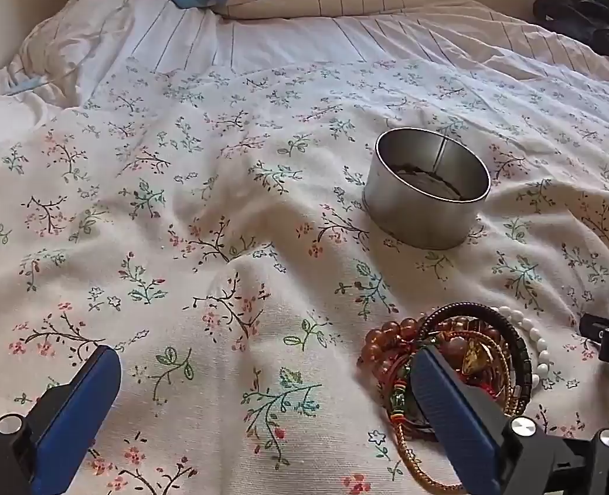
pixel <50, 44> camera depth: 0.505 m.
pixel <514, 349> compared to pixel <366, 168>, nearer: Pixel <514, 349>.
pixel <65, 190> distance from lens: 0.287 m.
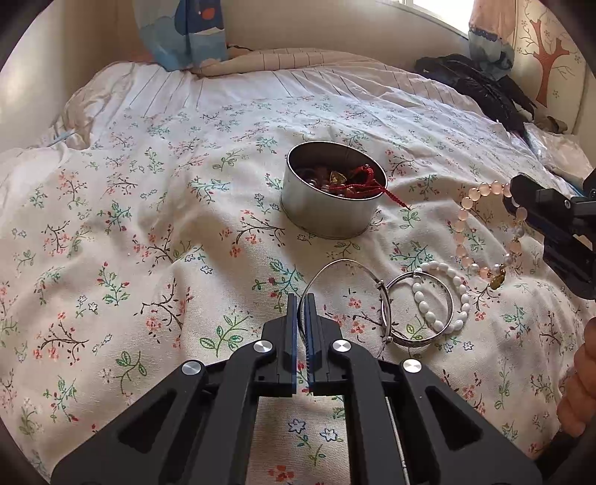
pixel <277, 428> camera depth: 0.090 m.
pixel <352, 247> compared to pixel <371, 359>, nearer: Pixel <371, 359>.
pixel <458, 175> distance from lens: 0.252 m.
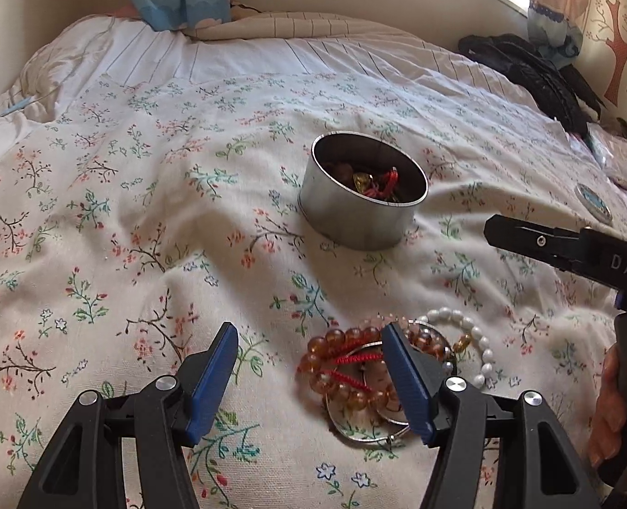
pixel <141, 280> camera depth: 0.181 m.
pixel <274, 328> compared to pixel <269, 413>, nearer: Pixel <269, 413>.
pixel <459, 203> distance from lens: 0.256 m.
